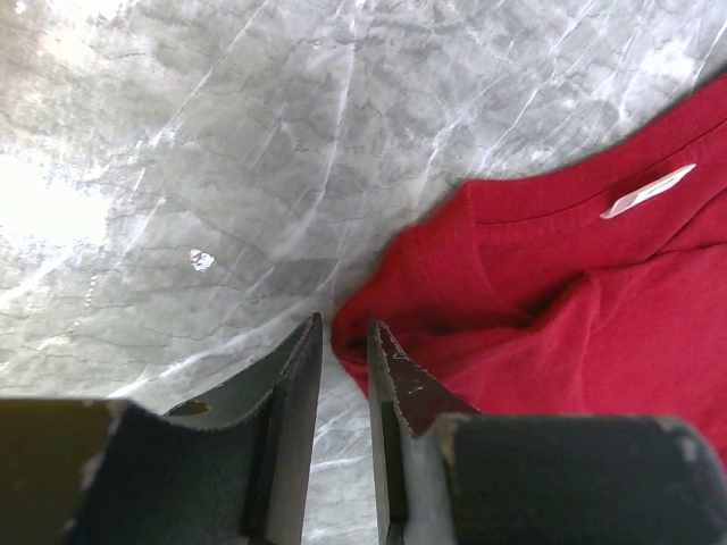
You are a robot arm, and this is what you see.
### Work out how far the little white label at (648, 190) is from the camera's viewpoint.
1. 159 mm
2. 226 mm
1

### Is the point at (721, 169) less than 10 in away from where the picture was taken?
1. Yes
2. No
1

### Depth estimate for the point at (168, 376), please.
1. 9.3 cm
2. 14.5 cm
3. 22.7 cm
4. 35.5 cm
2

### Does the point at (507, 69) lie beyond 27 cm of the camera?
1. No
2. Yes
1

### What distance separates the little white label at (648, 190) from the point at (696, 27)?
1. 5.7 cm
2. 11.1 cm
1

